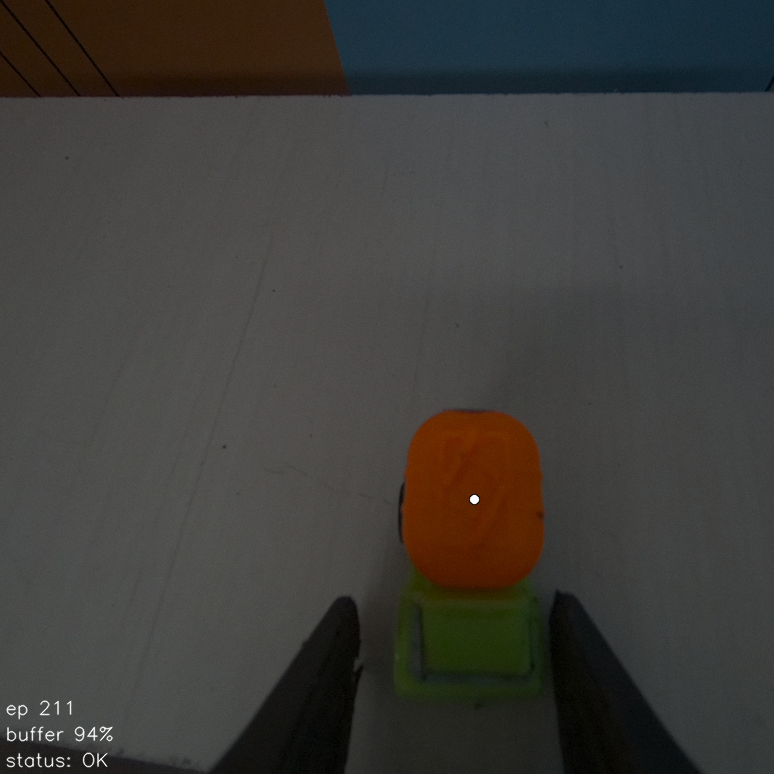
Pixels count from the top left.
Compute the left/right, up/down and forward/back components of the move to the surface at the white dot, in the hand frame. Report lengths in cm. right by 0 centimetres, up by 3 centimetres, back by 0 centimetres
